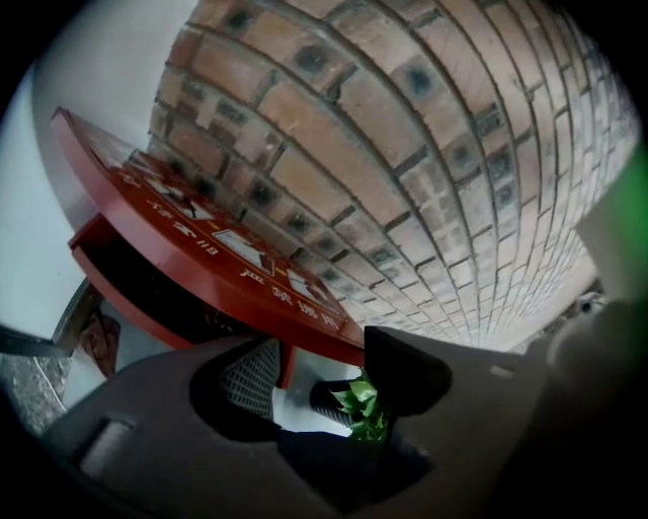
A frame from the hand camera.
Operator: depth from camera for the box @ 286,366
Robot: Around 150 mm.
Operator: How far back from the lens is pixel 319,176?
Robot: Looks like 187 mm.
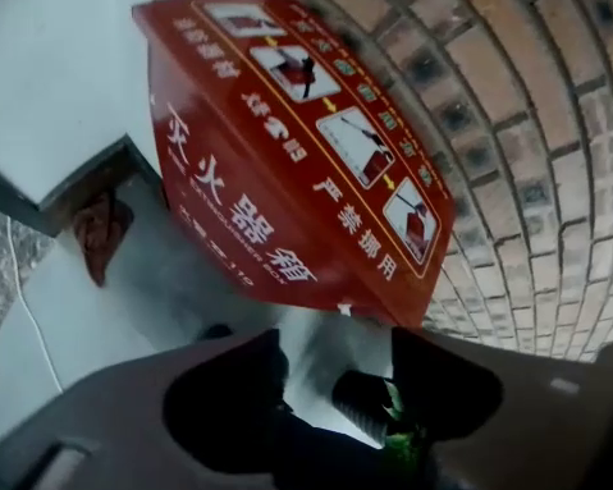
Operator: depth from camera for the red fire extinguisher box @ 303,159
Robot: Around 113 mm.
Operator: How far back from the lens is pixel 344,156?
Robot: Looks like 129 mm.
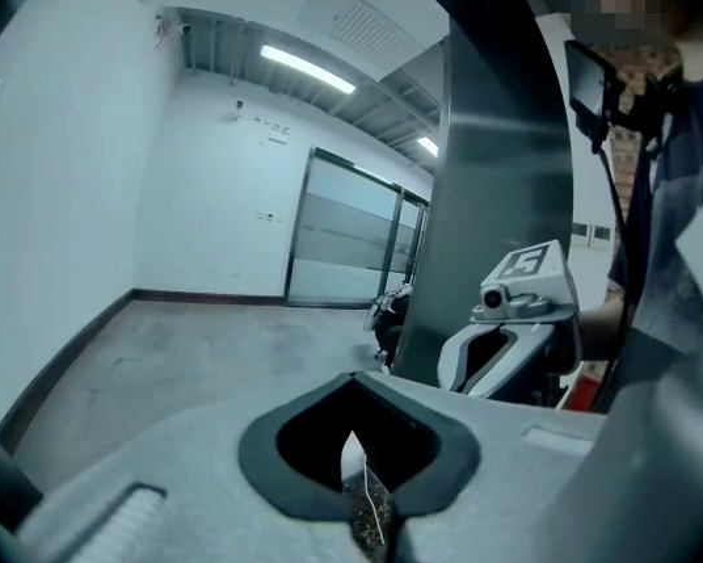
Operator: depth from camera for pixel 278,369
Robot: Around 1581 mm.
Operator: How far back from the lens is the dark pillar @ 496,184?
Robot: Looks like 511 mm.
